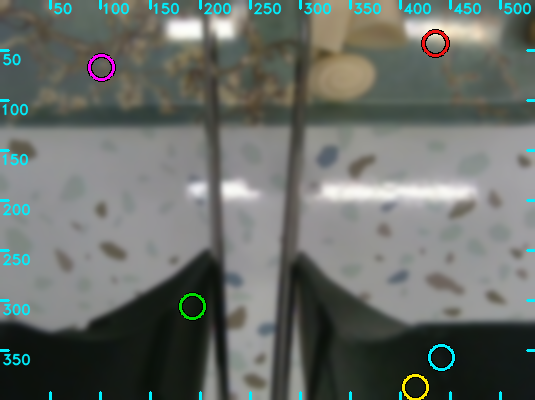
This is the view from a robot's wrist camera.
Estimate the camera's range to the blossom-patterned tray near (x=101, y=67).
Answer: 7.6 in
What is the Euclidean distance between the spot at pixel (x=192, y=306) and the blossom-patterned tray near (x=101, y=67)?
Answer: 6.6 in
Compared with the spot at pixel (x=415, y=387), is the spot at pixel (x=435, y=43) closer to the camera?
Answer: no
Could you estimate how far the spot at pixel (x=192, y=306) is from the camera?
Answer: 3.8 in
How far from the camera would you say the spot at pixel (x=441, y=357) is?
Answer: 1.2 in
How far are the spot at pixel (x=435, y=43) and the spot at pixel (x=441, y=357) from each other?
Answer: 7.5 in
